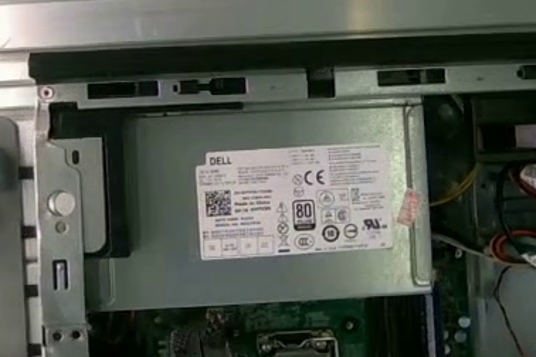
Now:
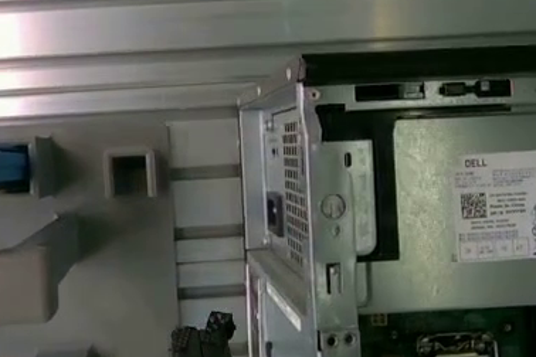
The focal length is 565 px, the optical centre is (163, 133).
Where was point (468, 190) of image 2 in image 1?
[213, 188]
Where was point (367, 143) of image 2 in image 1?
[97, 141]
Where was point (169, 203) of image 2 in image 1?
[15, 201]
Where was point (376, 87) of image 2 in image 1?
[109, 85]
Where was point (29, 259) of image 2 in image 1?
out of view
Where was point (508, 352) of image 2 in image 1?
[349, 349]
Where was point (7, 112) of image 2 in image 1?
out of view
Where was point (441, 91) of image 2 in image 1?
[175, 89]
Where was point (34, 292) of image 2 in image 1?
out of view
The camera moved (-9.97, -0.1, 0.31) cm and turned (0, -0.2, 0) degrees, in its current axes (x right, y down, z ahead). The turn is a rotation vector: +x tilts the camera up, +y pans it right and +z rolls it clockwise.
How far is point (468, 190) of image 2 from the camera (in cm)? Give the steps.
Match in image 1: (213, 188)
Lens distortion: small
With the camera's turn undone = (213, 188) rotated by (0, 0.2, 0) degrees = (215, 188)
Shift in x = 215 - 468 = -253 px
Pixels from centre = 215 - 163 = 52 px
Depth = (focal length · move right - pixels from centre · move ahead) / shift = (565 · (-9.97) - 52 · 0.31) / (-253) = (-5633.05 - 16.12) / (-253) = -5649.17 / (-253) = 22.3 cm
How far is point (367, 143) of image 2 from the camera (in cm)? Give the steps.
Match in image 1: (97, 141)
Lens distortion: small
With the camera's turn undone = (97, 141) rotated by (0, 0.2, 0) degrees = (99, 141)
Shift in x = 99 - 367 = -268 px
Pixels from centre = 99 - 163 = -64 px
Depth = (focal length · move right - pixels from centre · move ahead) / shift = (565 · (-9.97) - (-64) · 0.31) / (-268) = (-5633.05 - (-19.84)) / (-268) = -5613.21 / (-268) = 20.9 cm
